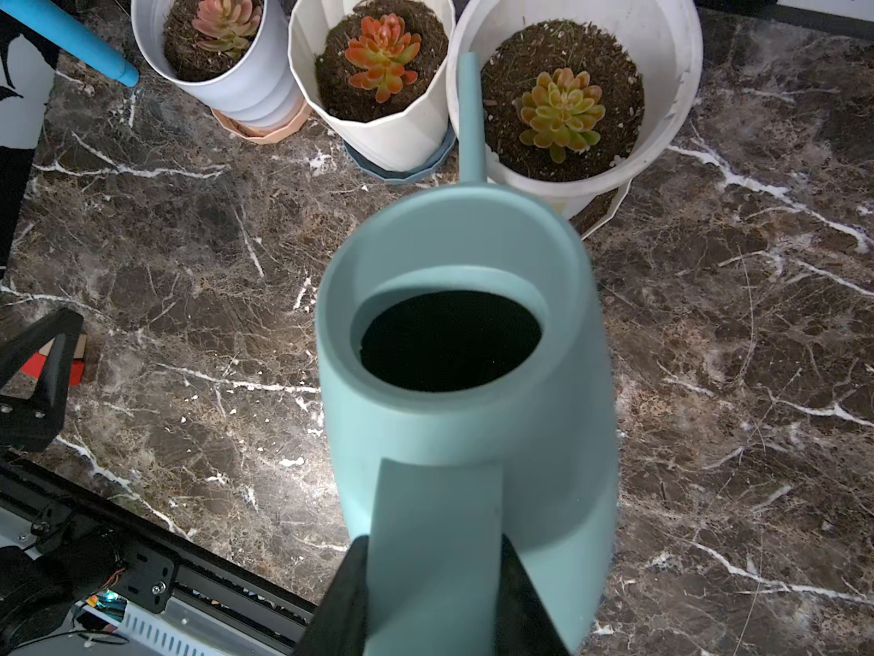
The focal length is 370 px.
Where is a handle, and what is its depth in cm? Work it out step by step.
Position in the image: (432, 575)
Opposite edges: (368, 557), (500, 562)
Span in pixels = sqrt((500 - 368)^2 + (562 - 557)^2) = 132 px
Physical span: about 2.6 cm
Depth = focal length * physical span / span in pixels = 370 * 2.6 / 132 = 7.3 cm
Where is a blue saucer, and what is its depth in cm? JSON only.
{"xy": [388, 176], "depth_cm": 40.0}
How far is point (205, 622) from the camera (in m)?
0.45
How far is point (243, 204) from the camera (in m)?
0.45
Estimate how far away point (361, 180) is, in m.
0.42
